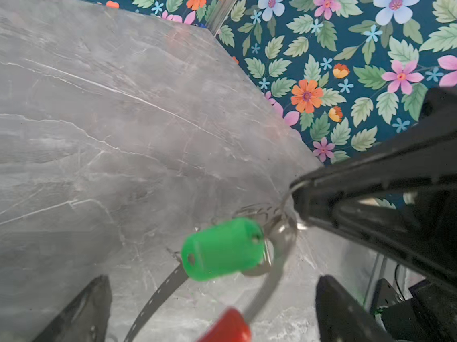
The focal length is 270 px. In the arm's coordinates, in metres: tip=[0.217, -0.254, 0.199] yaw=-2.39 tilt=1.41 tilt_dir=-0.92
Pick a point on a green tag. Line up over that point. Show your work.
Green tag: pixel (224, 250)
Going straight down, the gripper lands: below the picture
Gap right in the picture ≈ 0.009 m
Gap up in the picture ≈ 0.020 m
Picture right, in the arm's axes = (cos(yaw), sin(yaw)) = (cos(-2.39), sin(-2.39)) = (-0.731, -0.683)
Picture up, in the arm's axes = (-sin(yaw), cos(yaw)) = (0.683, -0.731)
Move = gap right * picture right + gap up * picture up = 0.009 * (-0.731, -0.683) + 0.020 * (0.683, -0.731) = (0.007, -0.021) m
Target = tip + move = (0.217, -0.254) + (0.007, -0.021) = (0.224, -0.275) m
Length of the move = sqrt(0.007^2 + (-0.021)^2) = 0.022 m
Lined up already (within 0.02 m)? 0.022 >= 0.02, so no
